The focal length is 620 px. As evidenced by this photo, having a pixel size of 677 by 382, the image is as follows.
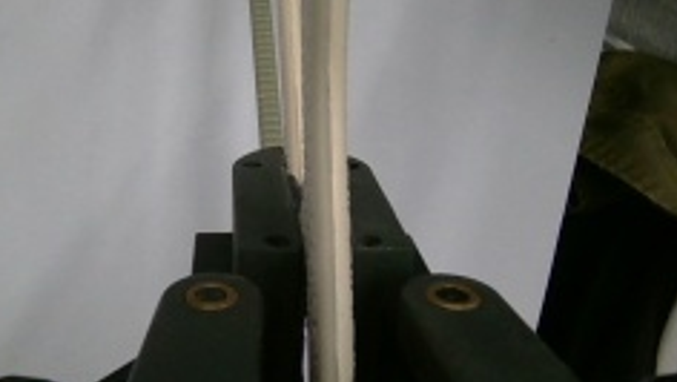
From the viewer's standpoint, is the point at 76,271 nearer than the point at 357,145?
Yes

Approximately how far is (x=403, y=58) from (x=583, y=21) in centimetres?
9.9

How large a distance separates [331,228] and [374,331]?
0.019 m

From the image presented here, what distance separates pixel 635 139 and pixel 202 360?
11.34 inches

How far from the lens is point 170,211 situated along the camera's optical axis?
172 millimetres

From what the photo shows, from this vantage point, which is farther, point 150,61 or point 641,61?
point 641,61

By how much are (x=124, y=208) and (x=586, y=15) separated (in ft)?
0.712

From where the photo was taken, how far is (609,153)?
30.4 cm

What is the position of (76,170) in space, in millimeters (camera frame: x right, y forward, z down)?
(-73, 165, -6)

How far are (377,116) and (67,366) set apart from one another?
0.126 meters

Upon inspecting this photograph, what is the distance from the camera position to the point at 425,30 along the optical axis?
24.0 cm

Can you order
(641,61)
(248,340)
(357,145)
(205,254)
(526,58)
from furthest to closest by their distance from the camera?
(641,61)
(526,58)
(357,145)
(205,254)
(248,340)

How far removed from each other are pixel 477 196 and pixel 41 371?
0.147 metres

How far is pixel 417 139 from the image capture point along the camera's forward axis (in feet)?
0.714

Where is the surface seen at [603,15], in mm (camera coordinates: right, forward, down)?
(114, 289, -76)

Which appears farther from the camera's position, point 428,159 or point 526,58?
point 526,58

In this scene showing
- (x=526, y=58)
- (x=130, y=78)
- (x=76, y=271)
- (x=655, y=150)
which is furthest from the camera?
(x=655, y=150)

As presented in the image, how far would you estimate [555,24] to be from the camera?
0.273 m

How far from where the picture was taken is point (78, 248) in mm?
157

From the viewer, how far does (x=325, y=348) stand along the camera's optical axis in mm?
76

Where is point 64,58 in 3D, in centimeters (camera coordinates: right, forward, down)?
(-8.2, 17.7, -4.0)

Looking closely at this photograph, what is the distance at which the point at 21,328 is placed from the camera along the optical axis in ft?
0.471

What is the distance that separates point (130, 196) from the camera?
0.553 ft
